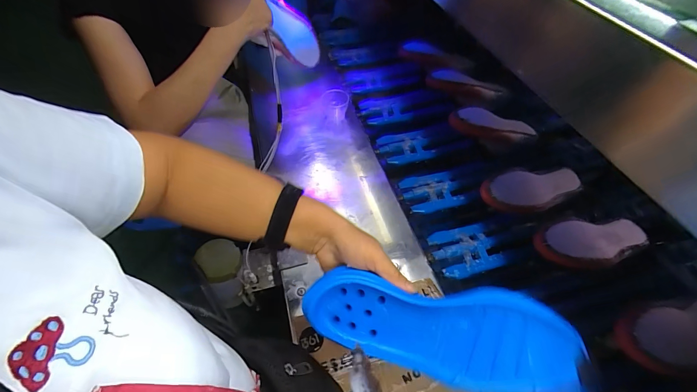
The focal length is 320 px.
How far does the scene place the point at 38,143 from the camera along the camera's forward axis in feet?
0.63

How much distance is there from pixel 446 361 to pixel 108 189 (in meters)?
0.32

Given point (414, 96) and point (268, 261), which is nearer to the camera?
point (268, 261)

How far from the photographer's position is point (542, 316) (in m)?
0.29

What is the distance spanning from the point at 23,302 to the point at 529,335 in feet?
1.17

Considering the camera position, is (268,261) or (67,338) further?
(268,261)

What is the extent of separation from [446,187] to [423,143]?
142mm

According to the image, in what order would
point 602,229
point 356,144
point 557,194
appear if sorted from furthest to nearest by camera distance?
point 356,144 > point 557,194 > point 602,229

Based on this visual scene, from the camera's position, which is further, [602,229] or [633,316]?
[602,229]

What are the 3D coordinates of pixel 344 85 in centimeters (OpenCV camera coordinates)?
(-1.0, -31.3, 89.9)

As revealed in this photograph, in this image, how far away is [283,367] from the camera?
0.31 metres

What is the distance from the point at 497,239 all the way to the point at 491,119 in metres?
0.26

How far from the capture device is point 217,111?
2.690 ft

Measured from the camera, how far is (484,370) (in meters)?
0.30

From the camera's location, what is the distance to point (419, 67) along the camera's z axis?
876 mm

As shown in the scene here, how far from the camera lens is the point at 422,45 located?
84.4 cm

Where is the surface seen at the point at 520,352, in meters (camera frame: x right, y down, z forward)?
(0.160, 0.145, 0.296)

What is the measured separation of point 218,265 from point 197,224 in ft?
0.68

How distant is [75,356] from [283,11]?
2.354 ft

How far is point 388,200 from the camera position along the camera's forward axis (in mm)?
614

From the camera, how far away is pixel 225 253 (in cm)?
53.5

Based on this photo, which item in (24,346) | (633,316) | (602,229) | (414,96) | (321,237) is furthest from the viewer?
(414,96)

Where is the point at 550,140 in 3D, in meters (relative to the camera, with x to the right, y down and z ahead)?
(0.429, -0.117, 0.676)
